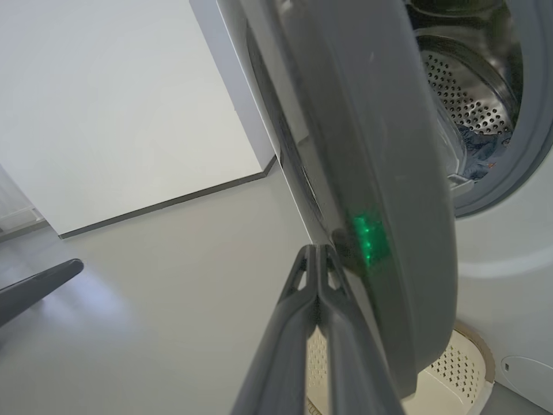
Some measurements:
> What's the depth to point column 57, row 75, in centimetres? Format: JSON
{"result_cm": 143.3}
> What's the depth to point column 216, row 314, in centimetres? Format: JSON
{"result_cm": 71.5}
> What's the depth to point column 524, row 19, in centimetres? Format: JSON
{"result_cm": 15.5}
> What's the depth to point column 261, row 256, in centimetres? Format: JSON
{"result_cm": 88.1}
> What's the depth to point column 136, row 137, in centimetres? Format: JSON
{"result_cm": 154.4}
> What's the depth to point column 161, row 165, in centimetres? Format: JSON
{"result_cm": 159.2}
